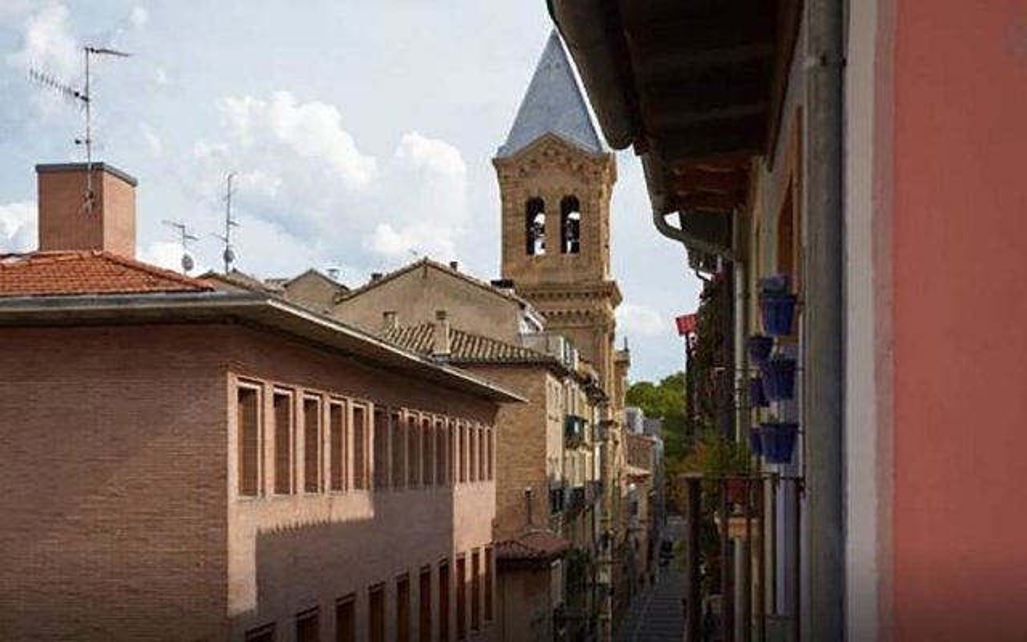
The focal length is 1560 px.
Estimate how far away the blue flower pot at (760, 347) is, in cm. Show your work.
Endpoints: (760, 334), (760, 364)
Actual span: about 12.1 cm
Apparent span = 364 - 334 = 30 px
Distance = focal length * actual span / apparent span = 1560 * 12.1 / 30 = 629.2 cm
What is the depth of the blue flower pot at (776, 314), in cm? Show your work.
Endpoints: (778, 293), (778, 336)
Actual span: about 14.9 cm
Apparent span = 336 - 293 = 43 px
Distance = focal length * actual span / apparent span = 1560 * 14.9 / 43 = 540.6 cm
